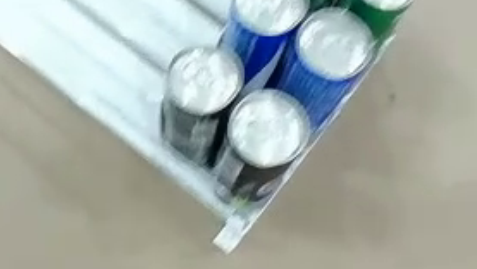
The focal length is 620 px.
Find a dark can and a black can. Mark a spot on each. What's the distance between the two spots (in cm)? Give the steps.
Dark can: pixel (269, 128), depth ≈ 40.8 cm
Black can: pixel (205, 73), depth ≈ 41.6 cm
Gap in the image plane ≈ 5.6 cm
Depth gap = 41.6 - 40.8 = 0.8 cm
Total distance = sqrt(gap in the image plane^2 + depth gap^2) = sqrt(5.6^2 + 0.8^2) = 5.7 cm
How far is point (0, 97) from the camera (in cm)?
53.2
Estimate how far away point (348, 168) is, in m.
0.54
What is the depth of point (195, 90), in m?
0.41
